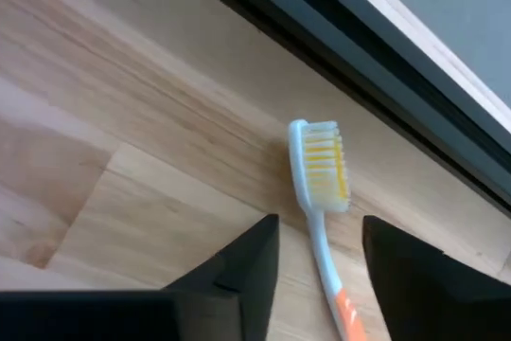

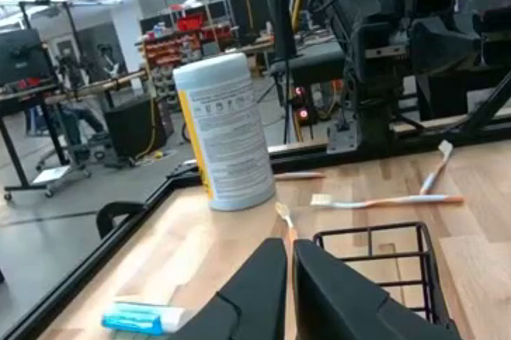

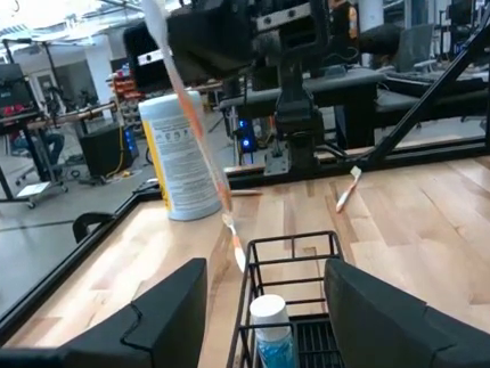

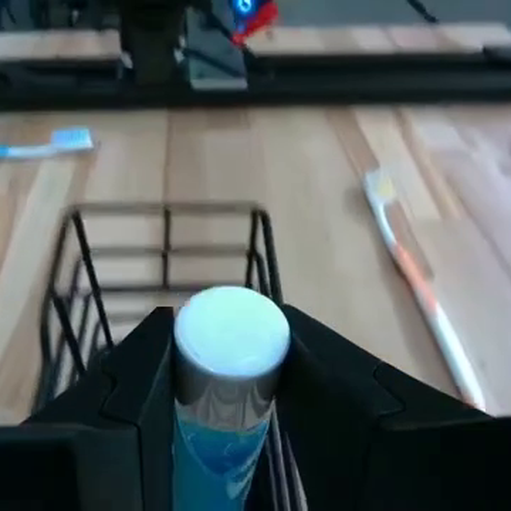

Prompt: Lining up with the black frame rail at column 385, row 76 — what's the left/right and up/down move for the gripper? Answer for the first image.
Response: The move is 2.0 centimeters right and 5.1 centimeters up.

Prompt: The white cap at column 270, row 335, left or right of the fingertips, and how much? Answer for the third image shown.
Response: Looks like 1.4 centimeters right.

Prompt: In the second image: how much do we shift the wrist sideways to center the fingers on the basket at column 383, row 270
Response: It comes to 11.5 centimeters right.

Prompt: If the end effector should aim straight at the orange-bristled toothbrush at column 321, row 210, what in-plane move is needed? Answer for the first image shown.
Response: Roughly 0.0 centimeters left and 0.7 centimeters up.

